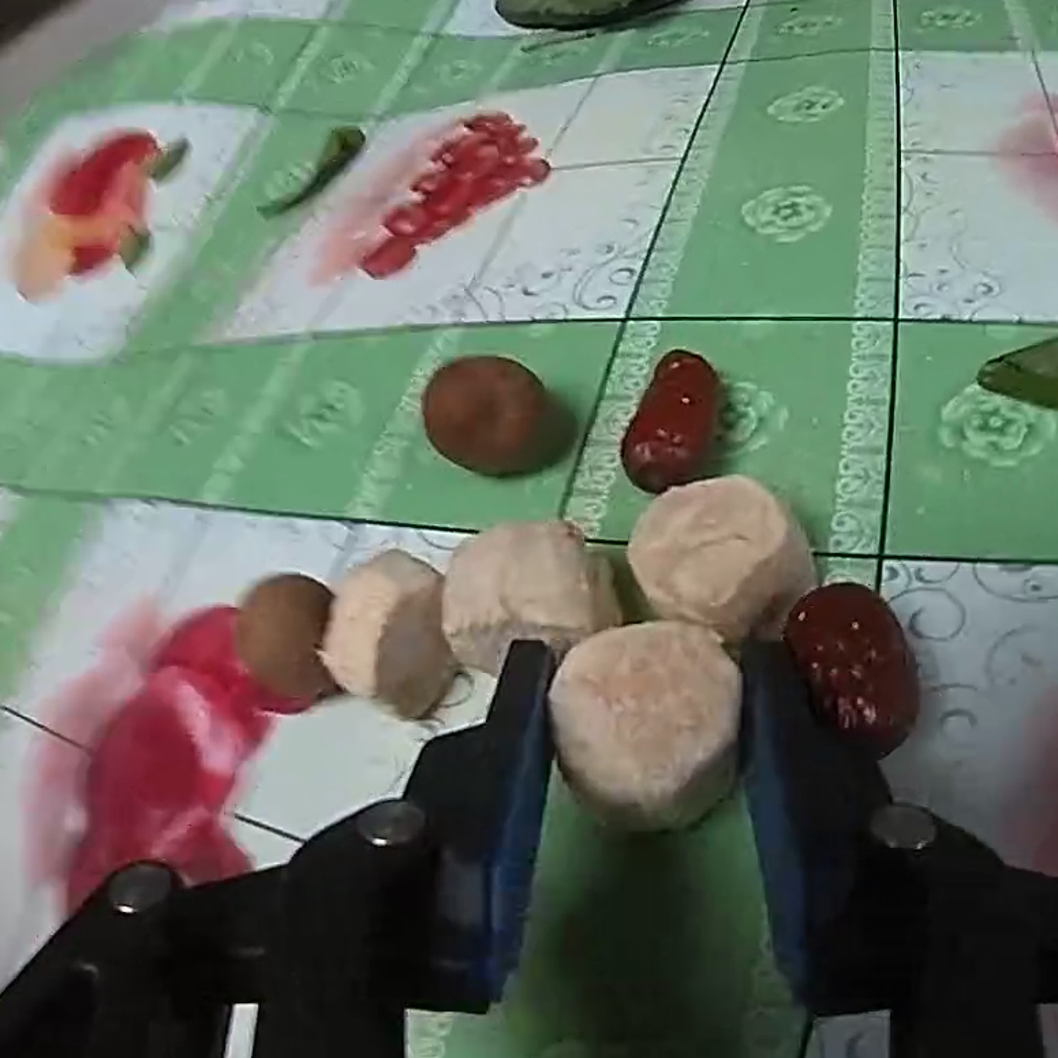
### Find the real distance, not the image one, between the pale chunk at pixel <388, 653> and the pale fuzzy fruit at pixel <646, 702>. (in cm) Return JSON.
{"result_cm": 4.7}

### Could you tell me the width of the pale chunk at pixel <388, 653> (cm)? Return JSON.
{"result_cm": 2.1}

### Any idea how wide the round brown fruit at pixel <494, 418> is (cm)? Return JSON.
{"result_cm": 2.8}

